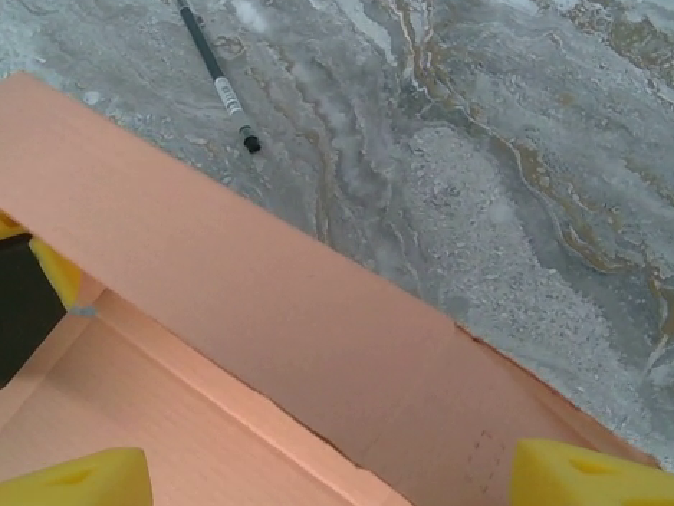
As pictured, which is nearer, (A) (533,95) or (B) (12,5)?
(A) (533,95)

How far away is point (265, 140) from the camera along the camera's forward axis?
33.0 centimetres

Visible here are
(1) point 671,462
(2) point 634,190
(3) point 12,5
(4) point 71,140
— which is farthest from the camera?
(3) point 12,5

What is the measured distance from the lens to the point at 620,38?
314 mm

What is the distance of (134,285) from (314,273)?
1.50 inches

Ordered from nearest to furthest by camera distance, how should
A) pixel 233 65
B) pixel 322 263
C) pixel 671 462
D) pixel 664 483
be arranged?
1. pixel 664 483
2. pixel 322 263
3. pixel 671 462
4. pixel 233 65

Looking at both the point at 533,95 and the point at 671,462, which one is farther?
the point at 533,95

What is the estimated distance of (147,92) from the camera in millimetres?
352

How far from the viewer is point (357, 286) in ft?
0.395

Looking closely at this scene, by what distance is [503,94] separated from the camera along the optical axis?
315mm

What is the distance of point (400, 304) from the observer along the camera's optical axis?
0.119 meters

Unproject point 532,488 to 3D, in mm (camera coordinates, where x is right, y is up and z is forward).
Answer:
(30, -36, 86)

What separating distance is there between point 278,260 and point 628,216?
23.0 centimetres

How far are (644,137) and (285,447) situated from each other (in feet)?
0.791

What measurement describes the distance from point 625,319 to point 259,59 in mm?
252

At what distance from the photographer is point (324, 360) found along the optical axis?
110 mm

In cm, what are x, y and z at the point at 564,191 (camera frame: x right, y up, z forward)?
(11.8, 3.2, 29.5)

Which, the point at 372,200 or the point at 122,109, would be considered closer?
the point at 372,200

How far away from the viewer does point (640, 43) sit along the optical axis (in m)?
0.311

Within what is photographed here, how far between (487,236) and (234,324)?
208 millimetres

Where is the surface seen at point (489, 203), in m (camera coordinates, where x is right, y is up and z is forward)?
(0.080, 0.026, 0.299)

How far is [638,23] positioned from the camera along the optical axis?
12.38 inches

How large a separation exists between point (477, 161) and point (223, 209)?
0.207 meters
